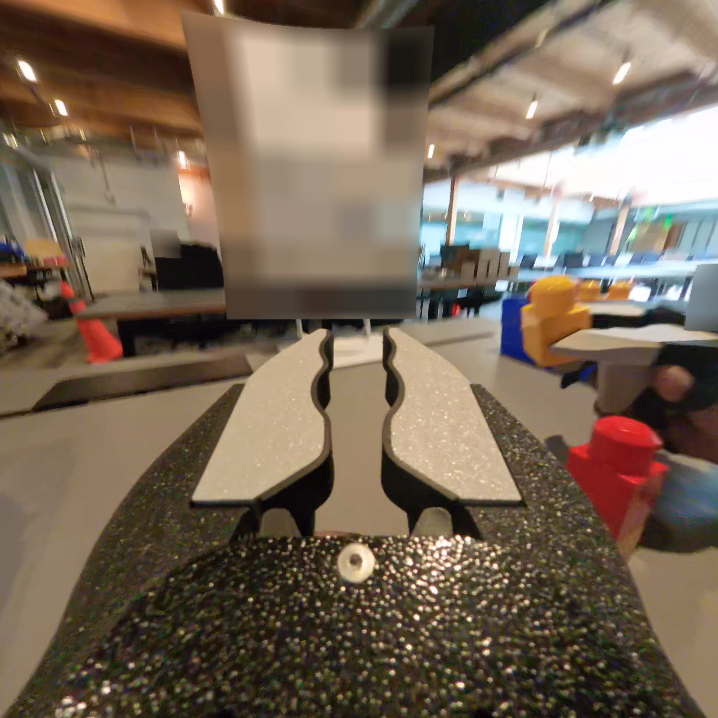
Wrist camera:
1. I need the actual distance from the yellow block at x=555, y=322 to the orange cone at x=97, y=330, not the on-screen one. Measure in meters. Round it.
3.48 m
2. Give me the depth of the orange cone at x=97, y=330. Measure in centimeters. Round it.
267 cm
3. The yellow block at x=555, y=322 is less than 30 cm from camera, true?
Yes
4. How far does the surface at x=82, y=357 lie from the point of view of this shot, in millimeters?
2860 mm
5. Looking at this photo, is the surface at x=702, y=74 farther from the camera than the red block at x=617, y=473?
Yes
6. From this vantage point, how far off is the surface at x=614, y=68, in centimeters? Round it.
406 cm
